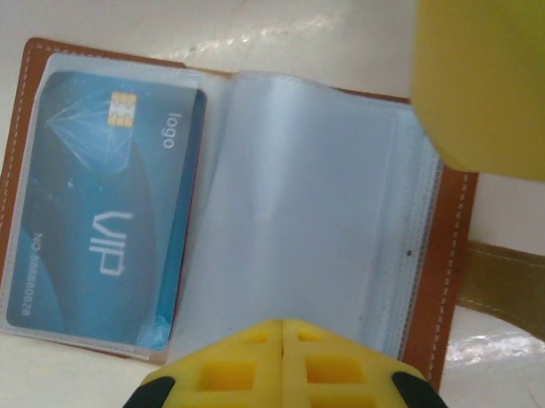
What's the depth of the blue VIP credit card at (103, 208) in this frame?

About 11.6 cm

Distance of the brown leather card holder at (451, 262) from the lens?

About 11.2 cm

Is pixel (393, 95) less than 6.3 cm from the camera? Return a boolean.

False

How far from the camera would you say pixel (156, 98) is?

About 11.7 cm

Along the viewing direction, how far away is pixel (78, 313)?

About 11.5 cm

how far away is the blue VIP credit card at (103, 208) from the brown leather card holder at (451, 262)

About 11.5 cm

